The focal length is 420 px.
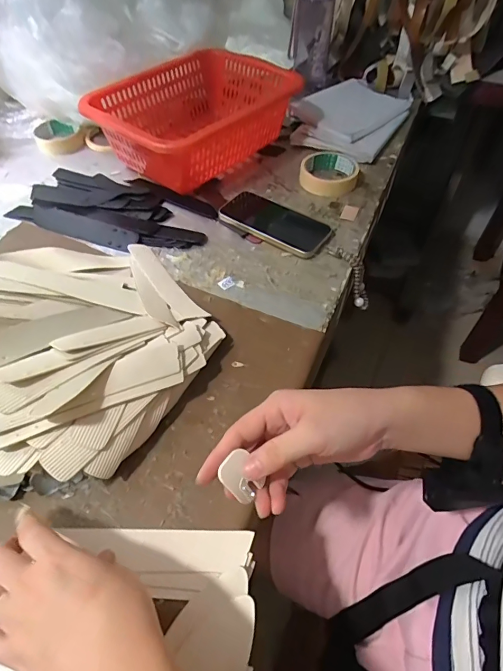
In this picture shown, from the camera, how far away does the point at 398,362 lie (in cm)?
136.2

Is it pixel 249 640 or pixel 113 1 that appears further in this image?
pixel 113 1

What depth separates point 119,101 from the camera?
68.3 centimetres

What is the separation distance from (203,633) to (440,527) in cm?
25.1

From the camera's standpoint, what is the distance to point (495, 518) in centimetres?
39.5

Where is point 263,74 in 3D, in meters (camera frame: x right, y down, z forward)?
(0.020, -0.444, 0.705)

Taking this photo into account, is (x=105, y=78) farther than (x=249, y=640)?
Yes

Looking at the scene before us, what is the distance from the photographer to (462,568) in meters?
0.355

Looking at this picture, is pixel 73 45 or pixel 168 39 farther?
pixel 168 39

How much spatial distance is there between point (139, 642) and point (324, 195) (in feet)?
1.985

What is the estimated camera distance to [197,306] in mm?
498

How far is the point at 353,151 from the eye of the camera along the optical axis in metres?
0.733

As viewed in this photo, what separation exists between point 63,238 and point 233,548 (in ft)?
1.575

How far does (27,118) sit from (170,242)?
0.480 meters

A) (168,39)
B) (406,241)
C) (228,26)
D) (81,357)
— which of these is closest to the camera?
(81,357)

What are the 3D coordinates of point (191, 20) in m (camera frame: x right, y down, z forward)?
(-0.108, -0.569, 0.749)

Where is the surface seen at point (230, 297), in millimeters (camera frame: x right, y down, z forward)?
(-27, -49, 528)

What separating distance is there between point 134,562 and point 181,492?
66 millimetres

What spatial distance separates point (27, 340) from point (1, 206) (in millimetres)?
379

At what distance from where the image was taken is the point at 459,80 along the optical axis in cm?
84.2

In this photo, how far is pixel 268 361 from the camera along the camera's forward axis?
0.464m

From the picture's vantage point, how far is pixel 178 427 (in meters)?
0.416

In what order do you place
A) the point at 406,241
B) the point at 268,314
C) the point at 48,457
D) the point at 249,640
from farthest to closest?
the point at 406,241, the point at 268,314, the point at 48,457, the point at 249,640
